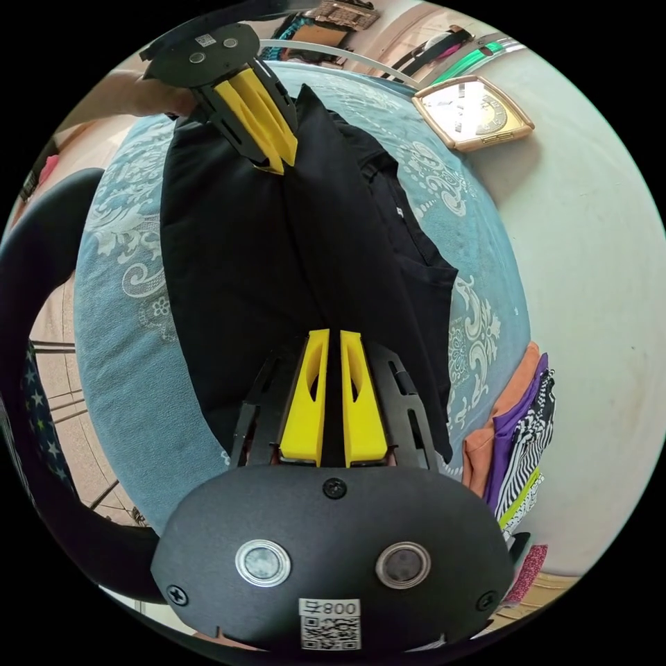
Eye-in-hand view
Relative to the spot at pixel (175, 288), how far back does the spot at pixel (451, 185) sit?
around 0.240 metres
Compare the spot at pixel (170, 325) with the spot at pixel (490, 263): which one is closer to the camera?
the spot at pixel (170, 325)
Q: distance between the spot at pixel (490, 263) and the spot at pixel (170, 325)?
around 0.709 metres
